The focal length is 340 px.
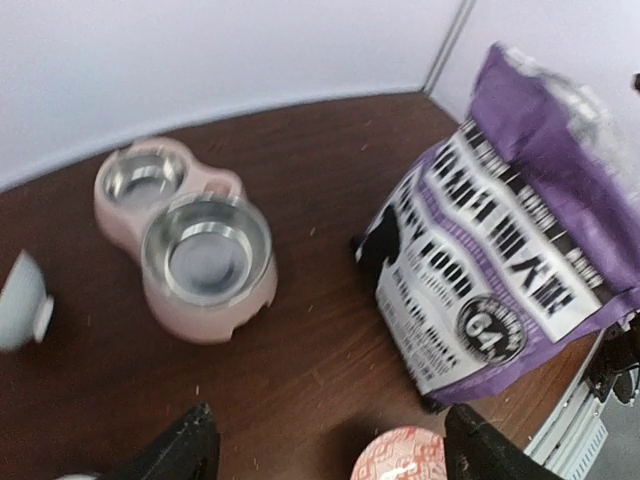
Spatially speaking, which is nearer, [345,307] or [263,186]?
[345,307]

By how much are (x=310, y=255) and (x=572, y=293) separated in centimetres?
31.5

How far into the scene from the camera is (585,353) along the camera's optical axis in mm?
455

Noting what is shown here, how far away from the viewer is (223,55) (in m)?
0.482

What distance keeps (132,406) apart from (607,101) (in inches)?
36.14

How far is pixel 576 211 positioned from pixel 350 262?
0.304 meters

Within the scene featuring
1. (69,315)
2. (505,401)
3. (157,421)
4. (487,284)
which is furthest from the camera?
(505,401)

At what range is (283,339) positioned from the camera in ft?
1.201

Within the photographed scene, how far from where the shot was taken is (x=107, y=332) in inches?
12.40

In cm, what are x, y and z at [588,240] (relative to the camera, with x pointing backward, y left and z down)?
(-17.3, -16.7, -0.6)

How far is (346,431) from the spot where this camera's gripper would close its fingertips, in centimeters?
26.9

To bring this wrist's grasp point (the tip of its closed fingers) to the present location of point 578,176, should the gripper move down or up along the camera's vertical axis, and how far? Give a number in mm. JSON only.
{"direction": "up", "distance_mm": 98}

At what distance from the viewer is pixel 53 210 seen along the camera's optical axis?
375mm

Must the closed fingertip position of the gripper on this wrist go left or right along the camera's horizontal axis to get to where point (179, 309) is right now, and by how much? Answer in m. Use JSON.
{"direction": "left", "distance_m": 0.149}

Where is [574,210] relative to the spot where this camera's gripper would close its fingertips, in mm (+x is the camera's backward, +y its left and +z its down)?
(-83, -156, -78)

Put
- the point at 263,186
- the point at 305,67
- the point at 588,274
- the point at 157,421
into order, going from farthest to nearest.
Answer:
the point at 305,67
the point at 263,186
the point at 157,421
the point at 588,274

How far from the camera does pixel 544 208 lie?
0.633ft

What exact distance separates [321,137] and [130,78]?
34.7 centimetres

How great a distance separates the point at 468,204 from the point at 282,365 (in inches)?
9.80

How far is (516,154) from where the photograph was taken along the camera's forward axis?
200 mm

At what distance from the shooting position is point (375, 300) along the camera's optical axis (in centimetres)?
42.2

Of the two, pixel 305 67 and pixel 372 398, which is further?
pixel 305 67

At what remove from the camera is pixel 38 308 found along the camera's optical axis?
25.8 centimetres

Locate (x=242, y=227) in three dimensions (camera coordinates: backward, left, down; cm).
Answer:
(-37.9, 10.0, -2.6)

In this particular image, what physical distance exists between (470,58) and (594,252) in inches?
29.17

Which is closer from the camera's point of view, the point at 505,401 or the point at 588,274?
the point at 588,274

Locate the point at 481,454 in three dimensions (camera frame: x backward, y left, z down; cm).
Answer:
(-6.8, -3.8, 5.1)
